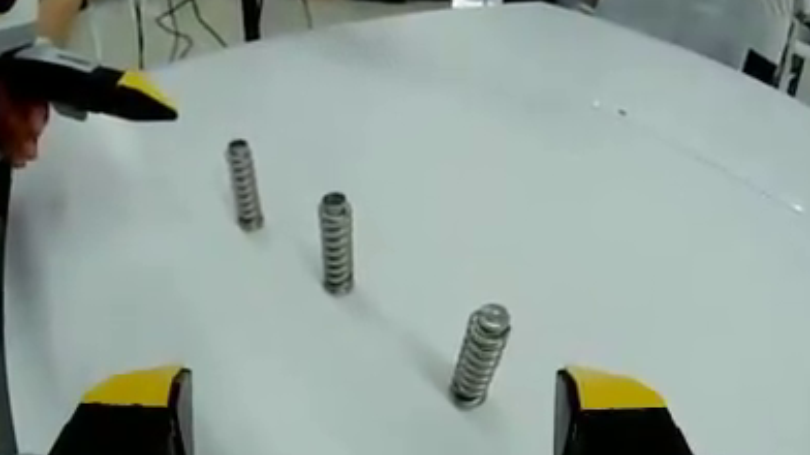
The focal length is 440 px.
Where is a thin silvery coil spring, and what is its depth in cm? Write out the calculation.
Pixel: (238, 152)
Opposite edges: (236, 139), (252, 229)
Span in the image = sqrt((252 - 236)^2 + (229 - 139)^2) = 91 px
Actual span: about 5.8 cm
Distance = focal length * actual span / span in the image = 440 * 5.8 / 91 = 28.0 cm
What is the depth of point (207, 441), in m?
0.15
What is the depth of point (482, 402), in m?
0.17
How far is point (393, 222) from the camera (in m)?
0.28
